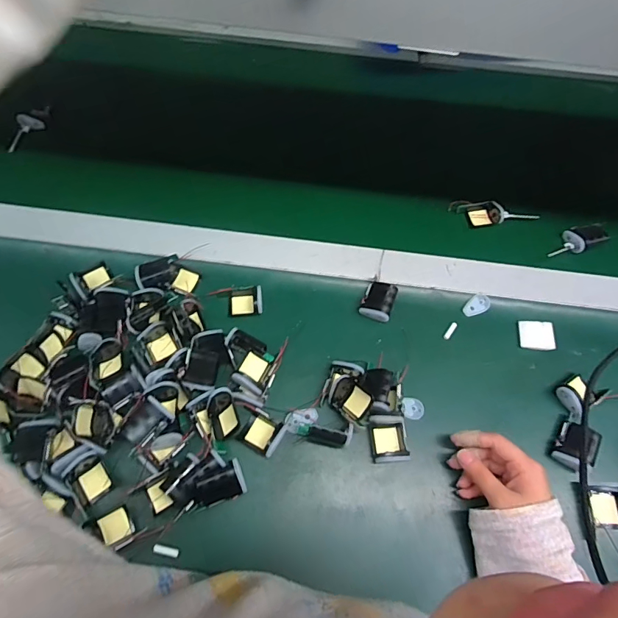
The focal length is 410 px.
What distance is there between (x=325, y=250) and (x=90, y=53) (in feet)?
1.539

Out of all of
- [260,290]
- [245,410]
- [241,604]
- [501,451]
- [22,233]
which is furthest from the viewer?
[22,233]

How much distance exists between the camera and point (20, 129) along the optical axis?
610 mm

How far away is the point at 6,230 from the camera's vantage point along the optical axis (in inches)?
22.42

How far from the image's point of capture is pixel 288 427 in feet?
1.423

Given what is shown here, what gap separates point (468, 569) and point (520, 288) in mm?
322

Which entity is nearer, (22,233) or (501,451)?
(501,451)

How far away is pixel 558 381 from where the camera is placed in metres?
0.475

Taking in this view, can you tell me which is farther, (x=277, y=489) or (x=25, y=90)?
(x=25, y=90)

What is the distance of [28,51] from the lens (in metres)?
0.150

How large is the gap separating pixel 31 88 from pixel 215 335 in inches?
19.00

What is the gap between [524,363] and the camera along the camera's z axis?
19.05 inches

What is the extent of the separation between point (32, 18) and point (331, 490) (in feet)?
1.349

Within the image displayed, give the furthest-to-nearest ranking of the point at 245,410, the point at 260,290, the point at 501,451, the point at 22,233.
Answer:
the point at 22,233 → the point at 260,290 → the point at 245,410 → the point at 501,451

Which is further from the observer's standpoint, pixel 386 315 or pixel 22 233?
pixel 22 233

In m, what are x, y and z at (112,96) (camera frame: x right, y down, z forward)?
(-0.313, -0.339, 0.659)

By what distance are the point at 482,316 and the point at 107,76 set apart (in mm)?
658

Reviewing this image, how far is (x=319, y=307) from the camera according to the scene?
0.500 meters

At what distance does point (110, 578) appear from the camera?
0.580 feet

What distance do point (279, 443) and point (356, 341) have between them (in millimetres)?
143

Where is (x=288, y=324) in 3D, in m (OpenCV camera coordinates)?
(-0.025, 0.019, 0.490)

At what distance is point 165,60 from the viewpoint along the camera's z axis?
675 millimetres

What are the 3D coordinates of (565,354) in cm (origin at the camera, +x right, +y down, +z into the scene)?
(30.0, 5.3, 48.4)
